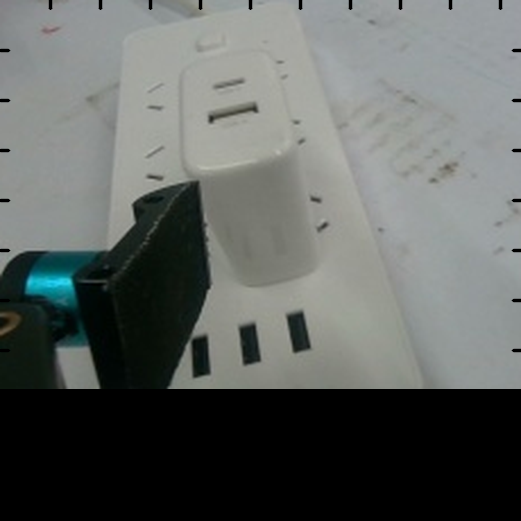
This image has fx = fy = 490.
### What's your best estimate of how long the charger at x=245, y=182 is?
Roughly 65 mm.

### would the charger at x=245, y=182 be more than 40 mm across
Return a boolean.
False

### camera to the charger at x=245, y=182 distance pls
I'd estimate 118 mm.

